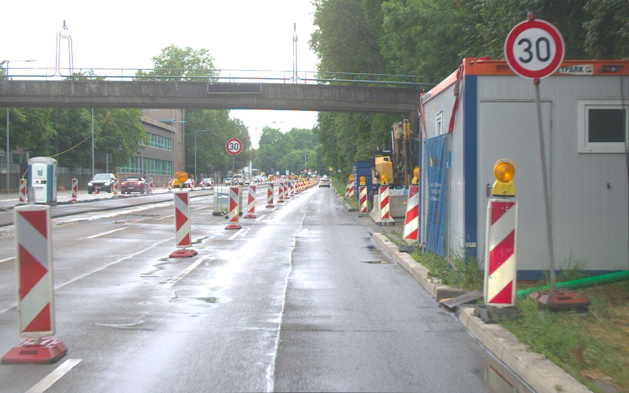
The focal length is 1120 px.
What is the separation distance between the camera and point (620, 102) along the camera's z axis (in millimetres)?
14233

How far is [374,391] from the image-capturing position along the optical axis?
8135 mm

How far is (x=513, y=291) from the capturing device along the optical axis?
523 inches

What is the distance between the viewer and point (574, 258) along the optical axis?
14.2 metres

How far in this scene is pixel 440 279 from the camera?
14448 mm

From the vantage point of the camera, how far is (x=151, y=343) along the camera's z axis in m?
10.2

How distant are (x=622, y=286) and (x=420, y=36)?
916 inches

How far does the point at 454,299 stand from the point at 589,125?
111 inches

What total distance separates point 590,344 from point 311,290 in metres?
6.48

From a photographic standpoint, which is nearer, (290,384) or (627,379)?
(627,379)

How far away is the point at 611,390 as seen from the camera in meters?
7.50

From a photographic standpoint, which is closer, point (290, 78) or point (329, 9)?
point (290, 78)

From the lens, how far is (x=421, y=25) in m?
37.2

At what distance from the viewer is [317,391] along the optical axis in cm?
802

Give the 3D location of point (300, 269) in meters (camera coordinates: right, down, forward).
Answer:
(-0.20, 1.27, 18.77)

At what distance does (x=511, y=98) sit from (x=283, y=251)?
9635 mm

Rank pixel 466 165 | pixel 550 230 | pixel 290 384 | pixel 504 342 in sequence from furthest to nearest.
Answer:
pixel 466 165, pixel 550 230, pixel 504 342, pixel 290 384

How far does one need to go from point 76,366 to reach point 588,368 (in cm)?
395

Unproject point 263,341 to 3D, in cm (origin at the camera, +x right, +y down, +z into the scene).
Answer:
(-45, 137, 1039)

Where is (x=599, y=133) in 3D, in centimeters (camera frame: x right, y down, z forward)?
(365, -74, 1425)

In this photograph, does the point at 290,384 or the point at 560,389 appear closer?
the point at 560,389

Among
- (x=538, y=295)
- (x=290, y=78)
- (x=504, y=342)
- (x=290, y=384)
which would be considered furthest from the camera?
(x=290, y=78)

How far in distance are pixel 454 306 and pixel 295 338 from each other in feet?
10.0
